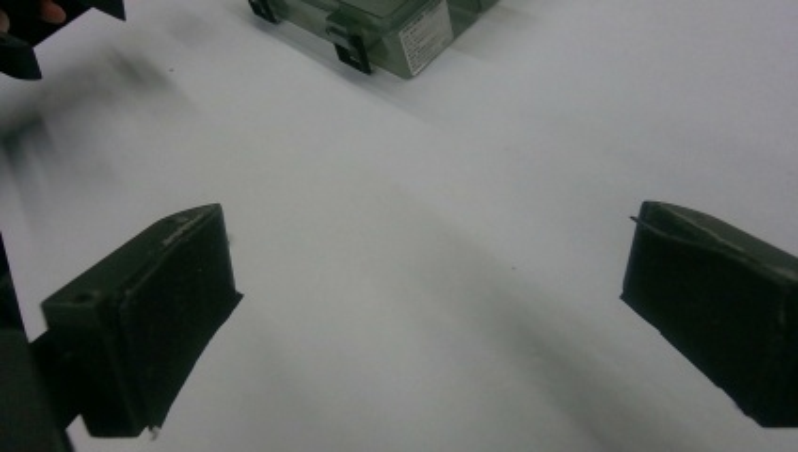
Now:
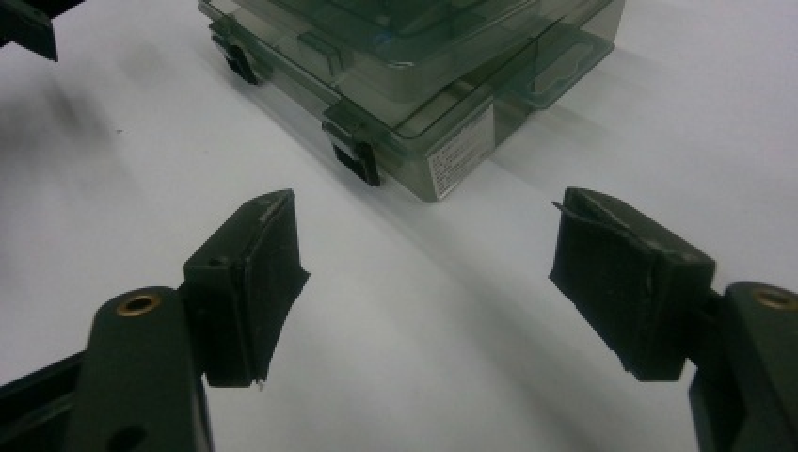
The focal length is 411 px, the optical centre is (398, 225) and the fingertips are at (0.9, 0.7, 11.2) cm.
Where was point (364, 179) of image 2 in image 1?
[359, 69]
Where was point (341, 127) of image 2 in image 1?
[338, 24]
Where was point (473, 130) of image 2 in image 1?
[432, 18]
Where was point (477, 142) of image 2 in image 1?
[437, 29]
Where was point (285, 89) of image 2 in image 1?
[298, 22]
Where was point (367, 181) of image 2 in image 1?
[362, 70]
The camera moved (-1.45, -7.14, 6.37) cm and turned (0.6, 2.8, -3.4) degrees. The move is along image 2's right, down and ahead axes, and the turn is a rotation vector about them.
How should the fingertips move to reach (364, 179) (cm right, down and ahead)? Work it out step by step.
Same point in image 1: (359, 69)
Lens distortion: small
With the camera's turn undone = (359, 69) rotated by (-0.6, -2.8, 3.4) degrees = (348, 70)
Disparity in y = 70 − 179 = -109 px
Pixels from centre = 70 − 225 = -155 px
Depth = (focal length × move down − pixels from centre × move ahead) / disparity = (411 × (-7.14) − (-155) × 6.37) / (-109) = (-2934.54 − (-987.35)) / (-109) = -1947.19 / (-109) = 17.9 cm
Right of the camera = (x − centre x) × depth / focal length = (364 − 398) × 17.9 / 411 = -1.5 cm
Down from the camera = (y − centre y) × depth / focal length = (179 − 225) × 17.9 / 411 = -2.0 cm
Offset = (right, down, depth) − fingertips = (-1.5, -2.0, 17.9) − (0.9, 0.7, 11.2) = (-2.4, -2.7, 6.7) cm
Would closing now pinch that exact spot? no
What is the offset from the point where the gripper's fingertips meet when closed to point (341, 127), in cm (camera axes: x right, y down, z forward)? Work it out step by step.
Same point in image 1: (338, 24)
Lens distortion: small
With the camera's turn undone = (338, 24) rotated by (-0.6, -2.8, 3.4) degrees = (330, 24)
Disparity in y = 24 − 127 = -103 px
Pixels from centre = 24 − 225 = -201 px
Depth = (focal length × move down − pixels from centre × move ahead) / disparity = (411 × (-7.14) − (-201) × 6.37) / (-103) = (-2934.54 − (-1280.37)) / (-103) = -1654.17 / (-103) = 16.1 cm
Right of the camera = (x − centre x) × depth / focal length = (341 − 398) × 16.1 / 411 = -2.2 cm
Down from the camera = (y − centre y) × depth / focal length = (127 − 225) × 16.1 / 411 = -3.8 cm
Offset = (right, down, depth) − fingertips = (-2.2, -3.8, 16.1) − (0.9, 0.7, 11.2) = (-3.1, -4.5, 4.9) cm
Would closing now pinch that exact spot? no
